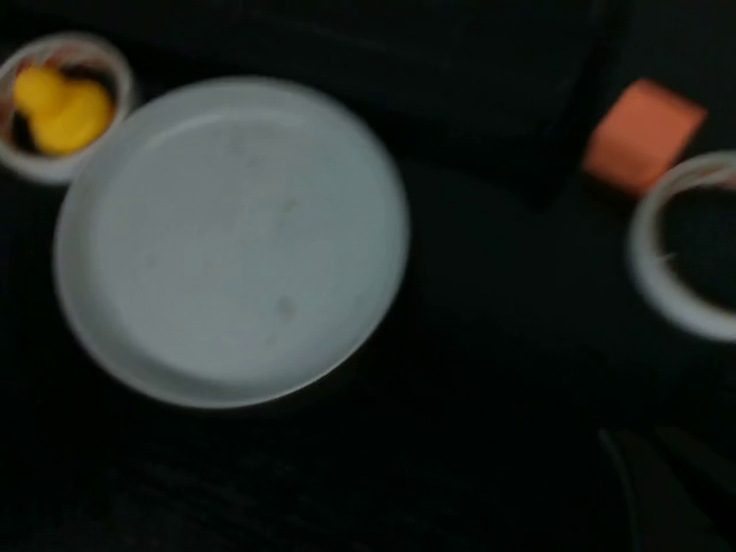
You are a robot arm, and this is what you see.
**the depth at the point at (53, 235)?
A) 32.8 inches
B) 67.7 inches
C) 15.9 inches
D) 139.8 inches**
C)

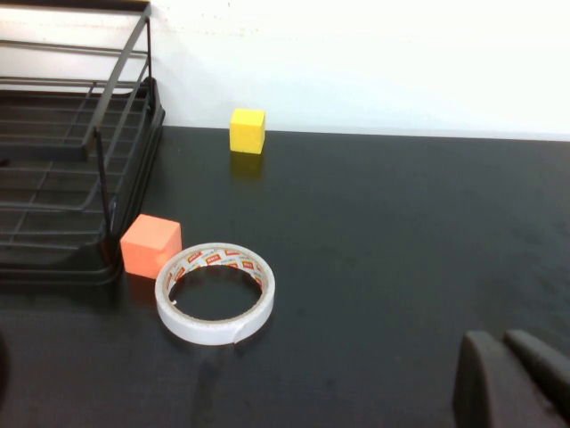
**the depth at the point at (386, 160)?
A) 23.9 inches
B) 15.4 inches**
A)

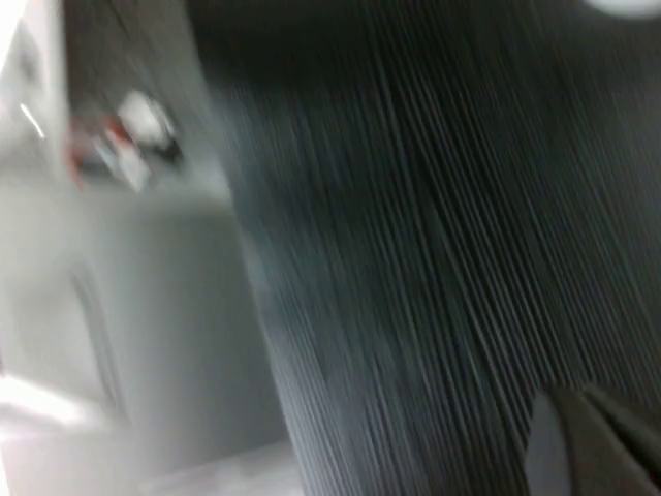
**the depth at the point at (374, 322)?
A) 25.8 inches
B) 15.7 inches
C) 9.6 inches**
B)

